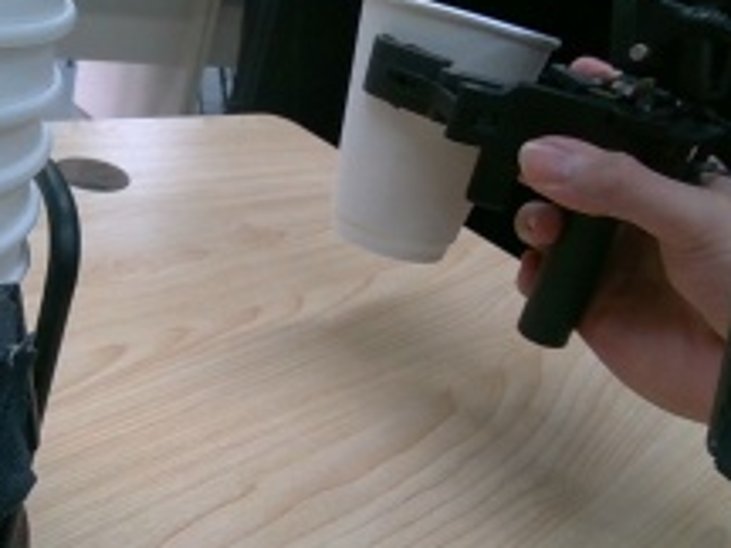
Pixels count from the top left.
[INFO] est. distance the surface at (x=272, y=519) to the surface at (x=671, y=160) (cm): 19.3
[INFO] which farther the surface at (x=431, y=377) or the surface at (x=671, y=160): surface at (x=431, y=377)
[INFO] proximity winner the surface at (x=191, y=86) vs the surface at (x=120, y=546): surface at (x=120, y=546)
